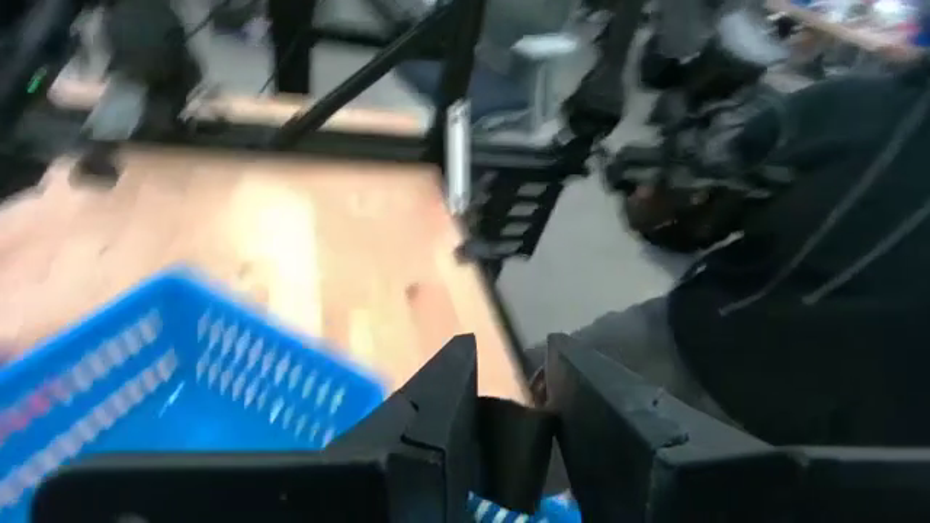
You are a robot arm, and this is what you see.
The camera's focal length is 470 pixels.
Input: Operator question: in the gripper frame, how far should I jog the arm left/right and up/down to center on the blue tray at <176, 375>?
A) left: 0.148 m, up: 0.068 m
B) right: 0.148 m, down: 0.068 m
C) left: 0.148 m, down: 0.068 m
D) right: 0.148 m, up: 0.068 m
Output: C)
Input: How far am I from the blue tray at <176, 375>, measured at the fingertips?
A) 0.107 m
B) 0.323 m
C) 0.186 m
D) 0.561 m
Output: C)
